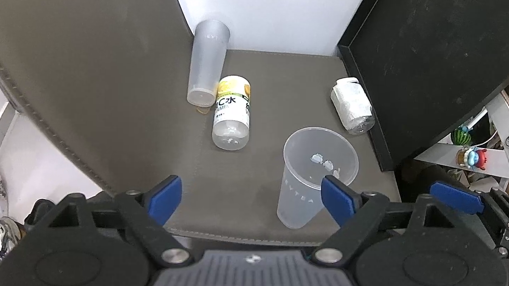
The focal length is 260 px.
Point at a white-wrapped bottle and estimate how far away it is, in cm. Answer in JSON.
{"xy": [352, 106], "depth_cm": 47.5}
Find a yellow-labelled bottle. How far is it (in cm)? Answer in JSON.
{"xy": [232, 113], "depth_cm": 43.9}
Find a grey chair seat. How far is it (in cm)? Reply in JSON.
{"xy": [280, 79], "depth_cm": 56.9}
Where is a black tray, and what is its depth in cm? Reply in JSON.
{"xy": [431, 40], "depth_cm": 37.9}
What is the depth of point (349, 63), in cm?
61.1
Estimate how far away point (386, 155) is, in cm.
46.9
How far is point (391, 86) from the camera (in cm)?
48.9
